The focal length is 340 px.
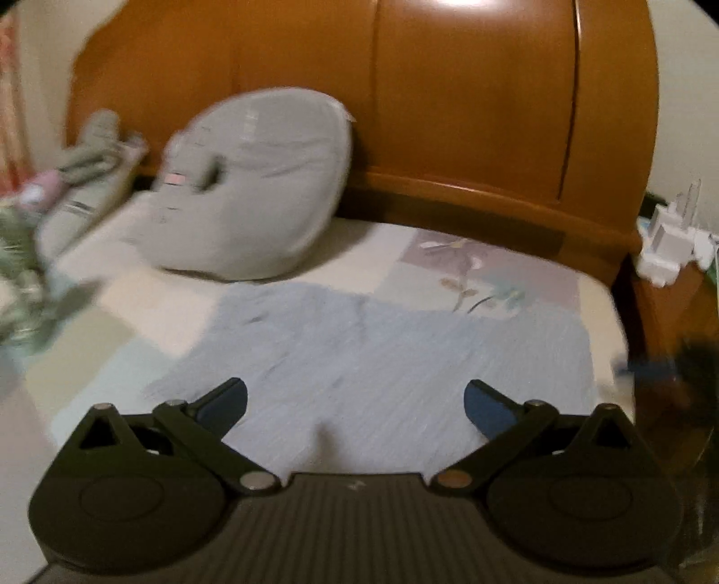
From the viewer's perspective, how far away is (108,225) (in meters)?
0.56

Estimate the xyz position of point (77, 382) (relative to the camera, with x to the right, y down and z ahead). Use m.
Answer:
(-0.314, 0.092, 0.271)

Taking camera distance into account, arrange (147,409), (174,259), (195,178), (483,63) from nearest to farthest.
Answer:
(147,409), (483,63), (174,259), (195,178)

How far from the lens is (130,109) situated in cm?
63.0

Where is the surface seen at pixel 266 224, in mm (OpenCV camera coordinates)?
(-99, -86, 359)

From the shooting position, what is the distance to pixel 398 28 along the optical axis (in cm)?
33.2

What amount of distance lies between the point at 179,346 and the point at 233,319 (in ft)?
0.23

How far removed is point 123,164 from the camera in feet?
2.11

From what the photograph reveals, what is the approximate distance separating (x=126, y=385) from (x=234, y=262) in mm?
186

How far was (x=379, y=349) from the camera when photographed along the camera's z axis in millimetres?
290

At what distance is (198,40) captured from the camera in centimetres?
45.8

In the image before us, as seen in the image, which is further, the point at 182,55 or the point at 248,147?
the point at 182,55

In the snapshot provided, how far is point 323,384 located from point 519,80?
0.41 m

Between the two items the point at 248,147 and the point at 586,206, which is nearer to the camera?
the point at 586,206

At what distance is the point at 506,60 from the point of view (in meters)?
0.30

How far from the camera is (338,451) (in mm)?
222

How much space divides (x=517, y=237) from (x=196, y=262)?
418mm

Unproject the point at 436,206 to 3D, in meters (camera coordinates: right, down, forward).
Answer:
(0.114, -0.133, 0.445)

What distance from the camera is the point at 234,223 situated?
0.36 m

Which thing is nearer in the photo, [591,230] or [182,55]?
[591,230]

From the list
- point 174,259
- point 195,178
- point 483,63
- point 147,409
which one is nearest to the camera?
point 147,409

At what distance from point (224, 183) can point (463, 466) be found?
1.390ft

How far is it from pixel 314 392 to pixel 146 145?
2.645 feet
